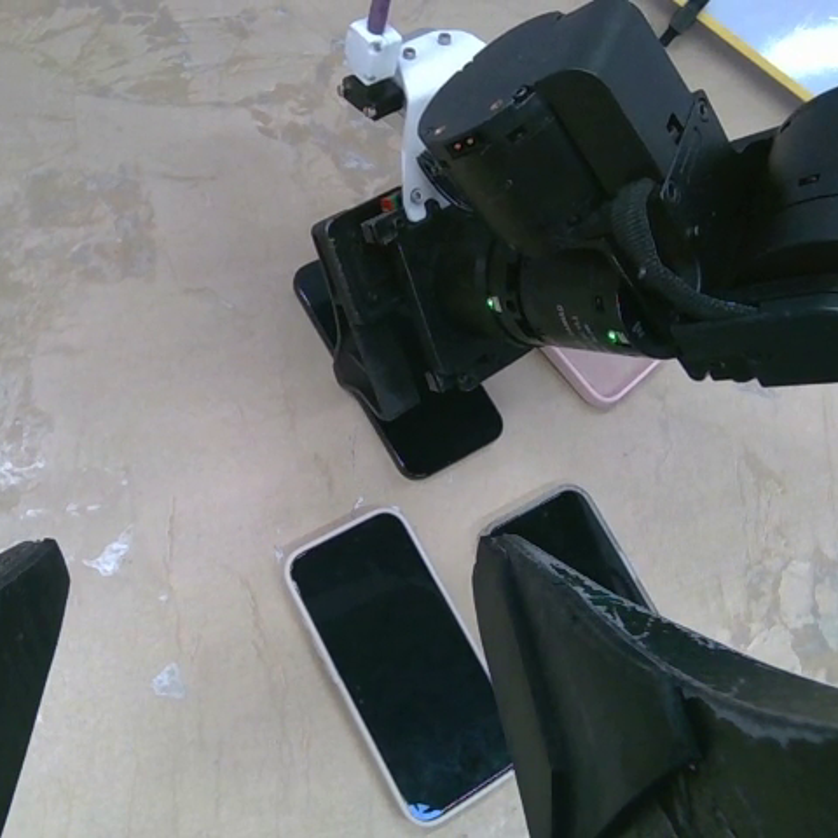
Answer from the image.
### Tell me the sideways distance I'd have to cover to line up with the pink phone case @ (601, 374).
Right 19.1 centimeters

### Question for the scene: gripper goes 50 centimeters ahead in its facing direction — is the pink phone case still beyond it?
Nope

